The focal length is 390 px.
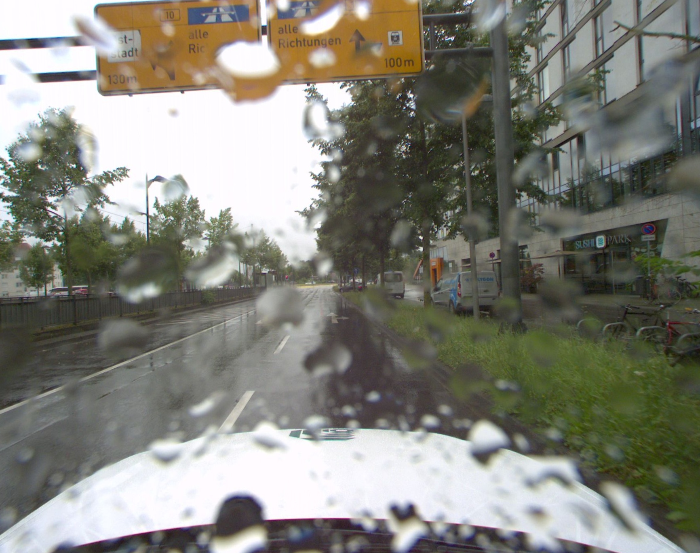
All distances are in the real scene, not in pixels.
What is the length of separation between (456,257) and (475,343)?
4391cm

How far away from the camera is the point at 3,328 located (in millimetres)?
8785

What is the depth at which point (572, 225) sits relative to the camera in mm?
27117

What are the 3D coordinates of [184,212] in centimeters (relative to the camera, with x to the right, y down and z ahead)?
(-950, -360, 2159)

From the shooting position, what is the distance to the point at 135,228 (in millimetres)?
60828

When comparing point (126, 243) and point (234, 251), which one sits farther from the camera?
point (126, 243)

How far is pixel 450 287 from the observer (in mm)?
16493

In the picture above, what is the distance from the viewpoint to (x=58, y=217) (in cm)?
1147

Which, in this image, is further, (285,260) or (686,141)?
(285,260)

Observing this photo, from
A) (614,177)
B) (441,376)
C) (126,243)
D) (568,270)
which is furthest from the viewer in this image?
(126,243)

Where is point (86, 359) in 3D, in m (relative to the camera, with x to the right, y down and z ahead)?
(-8.67, 2.69, 12.11)

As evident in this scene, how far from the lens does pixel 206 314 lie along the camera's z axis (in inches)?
787

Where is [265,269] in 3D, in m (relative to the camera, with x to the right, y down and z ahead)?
(-14.04, -1.07, 63.03)

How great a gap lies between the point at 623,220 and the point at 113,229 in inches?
2162

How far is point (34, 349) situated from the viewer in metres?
8.93

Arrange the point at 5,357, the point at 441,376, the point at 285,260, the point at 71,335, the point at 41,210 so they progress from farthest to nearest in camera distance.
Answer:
the point at 285,260
the point at 41,210
the point at 71,335
the point at 5,357
the point at 441,376

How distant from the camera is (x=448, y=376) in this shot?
6.27 metres

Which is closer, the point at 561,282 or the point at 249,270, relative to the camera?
the point at 561,282

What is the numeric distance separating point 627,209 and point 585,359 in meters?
22.4

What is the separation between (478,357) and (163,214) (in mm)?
19858

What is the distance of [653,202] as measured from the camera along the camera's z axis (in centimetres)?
2073

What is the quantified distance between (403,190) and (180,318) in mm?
11977

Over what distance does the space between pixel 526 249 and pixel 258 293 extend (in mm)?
28927
